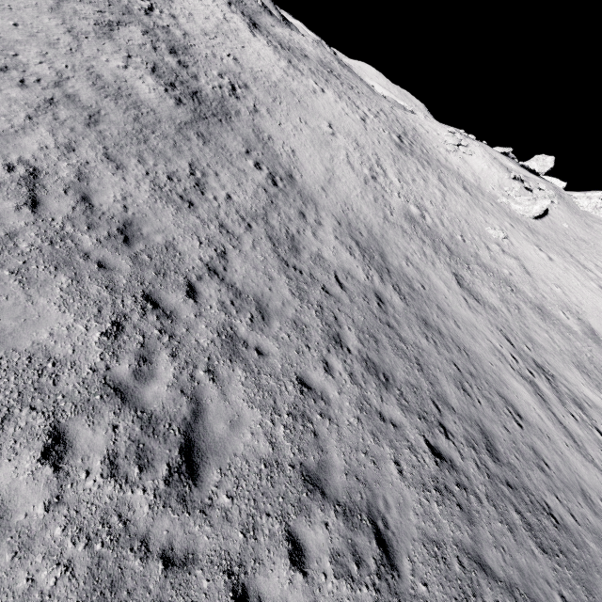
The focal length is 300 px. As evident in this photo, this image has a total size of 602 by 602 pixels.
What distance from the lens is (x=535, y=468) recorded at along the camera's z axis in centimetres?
980

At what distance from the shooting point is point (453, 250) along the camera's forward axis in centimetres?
2111

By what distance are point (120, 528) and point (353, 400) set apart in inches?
214

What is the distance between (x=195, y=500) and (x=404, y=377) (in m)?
7.06

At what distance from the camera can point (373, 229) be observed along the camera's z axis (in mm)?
16938

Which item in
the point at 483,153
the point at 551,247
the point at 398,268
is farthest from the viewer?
the point at 483,153

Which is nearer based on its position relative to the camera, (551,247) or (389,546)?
(389,546)

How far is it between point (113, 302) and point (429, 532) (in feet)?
27.4

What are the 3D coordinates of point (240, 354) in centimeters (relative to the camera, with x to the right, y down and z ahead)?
(-144, 127, 717)

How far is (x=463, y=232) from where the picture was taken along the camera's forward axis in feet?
77.5

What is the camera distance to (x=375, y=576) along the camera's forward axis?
5.37 meters

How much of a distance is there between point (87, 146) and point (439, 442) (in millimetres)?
13721

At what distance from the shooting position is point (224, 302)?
802cm

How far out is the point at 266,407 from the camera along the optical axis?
6.56 metres

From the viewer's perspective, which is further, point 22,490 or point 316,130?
point 316,130

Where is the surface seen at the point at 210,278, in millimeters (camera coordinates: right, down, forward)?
(-2516, -613, 8344)

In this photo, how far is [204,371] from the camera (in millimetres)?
6414

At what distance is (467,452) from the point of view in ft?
28.7

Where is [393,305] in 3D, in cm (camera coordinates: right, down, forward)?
(389, 18, 1263)

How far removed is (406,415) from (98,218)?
9865 millimetres

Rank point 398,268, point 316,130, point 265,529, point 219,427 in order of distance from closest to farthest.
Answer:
point 265,529, point 219,427, point 398,268, point 316,130

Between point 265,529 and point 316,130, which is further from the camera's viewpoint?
point 316,130

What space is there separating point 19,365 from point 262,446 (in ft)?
14.3
